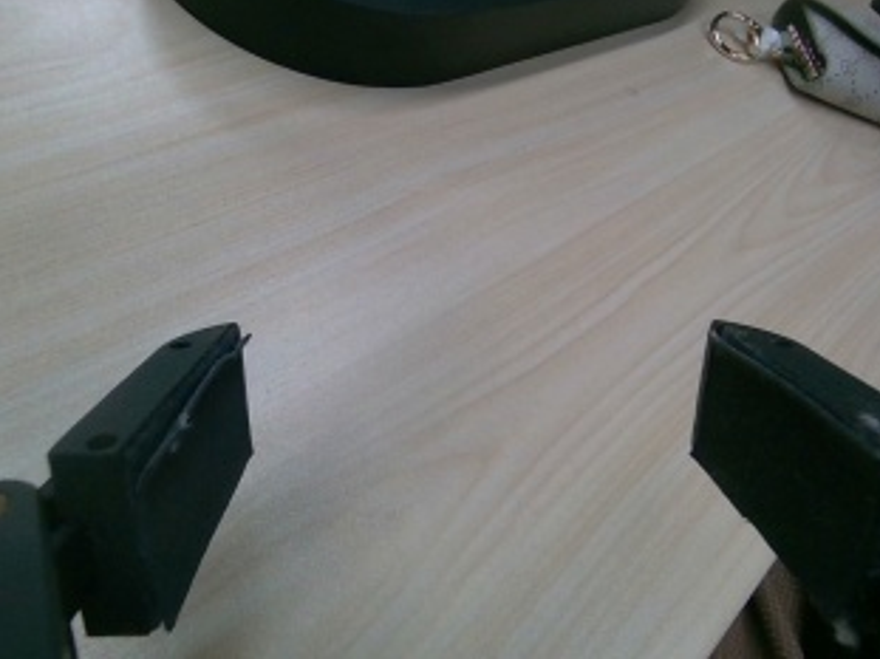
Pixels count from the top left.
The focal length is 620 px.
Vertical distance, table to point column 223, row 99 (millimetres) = 0
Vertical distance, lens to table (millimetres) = 140
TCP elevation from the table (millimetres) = 46
